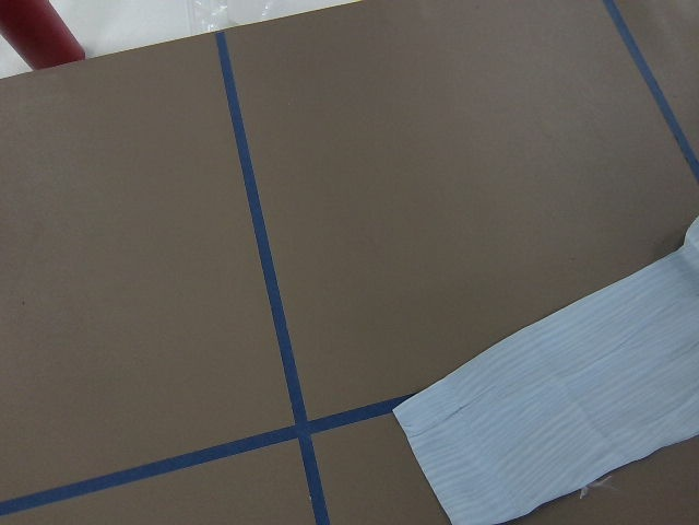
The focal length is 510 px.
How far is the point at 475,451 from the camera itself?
15.48 inches

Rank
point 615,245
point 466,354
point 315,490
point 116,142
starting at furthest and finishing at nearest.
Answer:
1. point 116,142
2. point 615,245
3. point 466,354
4. point 315,490

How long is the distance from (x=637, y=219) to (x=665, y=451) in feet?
0.640

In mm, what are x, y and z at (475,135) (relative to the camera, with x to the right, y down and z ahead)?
(119, -123, 480)

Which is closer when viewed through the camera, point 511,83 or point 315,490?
point 315,490

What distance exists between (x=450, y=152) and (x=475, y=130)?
1.34 inches

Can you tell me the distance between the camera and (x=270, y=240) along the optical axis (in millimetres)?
451

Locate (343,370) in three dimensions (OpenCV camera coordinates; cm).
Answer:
(-0.5, 8.6, 41.5)

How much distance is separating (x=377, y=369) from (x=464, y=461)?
96 millimetres

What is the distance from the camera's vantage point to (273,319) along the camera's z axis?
428 mm

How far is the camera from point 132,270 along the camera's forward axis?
0.443m

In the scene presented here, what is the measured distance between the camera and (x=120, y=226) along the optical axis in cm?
45.6

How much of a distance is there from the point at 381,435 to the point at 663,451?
22.0cm

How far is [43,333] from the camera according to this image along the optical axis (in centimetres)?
42.7

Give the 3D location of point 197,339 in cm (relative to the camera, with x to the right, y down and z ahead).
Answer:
(-12.7, 6.3, 42.4)

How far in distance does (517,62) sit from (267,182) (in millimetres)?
275

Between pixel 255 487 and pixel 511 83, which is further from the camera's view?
pixel 511 83

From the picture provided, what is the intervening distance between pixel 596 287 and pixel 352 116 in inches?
10.63

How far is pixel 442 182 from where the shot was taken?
46.5cm

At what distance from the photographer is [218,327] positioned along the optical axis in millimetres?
427

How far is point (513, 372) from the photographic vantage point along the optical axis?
411 millimetres

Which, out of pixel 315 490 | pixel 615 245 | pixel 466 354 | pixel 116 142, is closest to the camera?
pixel 315 490
